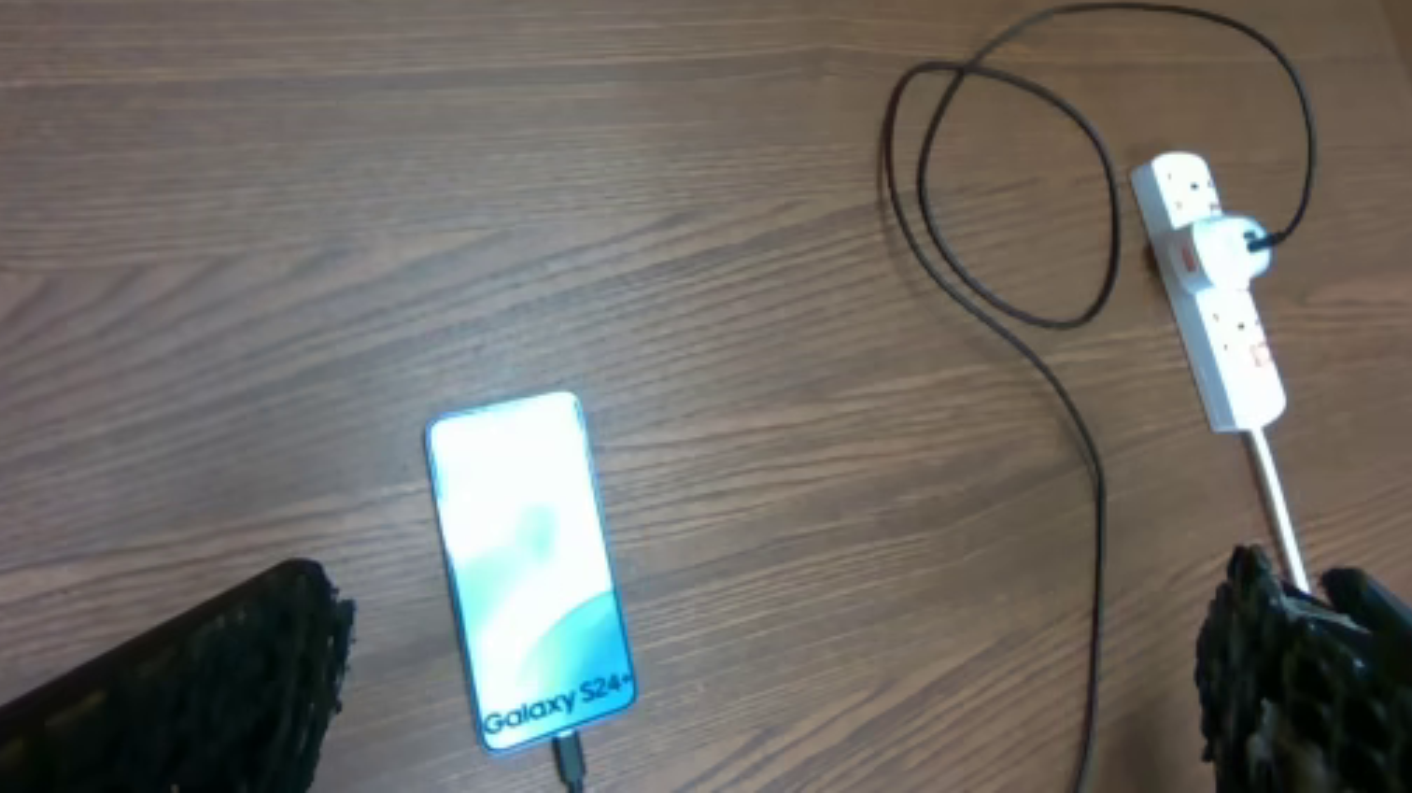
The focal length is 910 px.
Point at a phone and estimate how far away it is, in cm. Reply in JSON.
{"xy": [539, 609], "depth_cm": 43.8}
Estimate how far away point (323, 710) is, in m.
0.094
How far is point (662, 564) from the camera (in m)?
0.475
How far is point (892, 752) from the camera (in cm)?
50.3
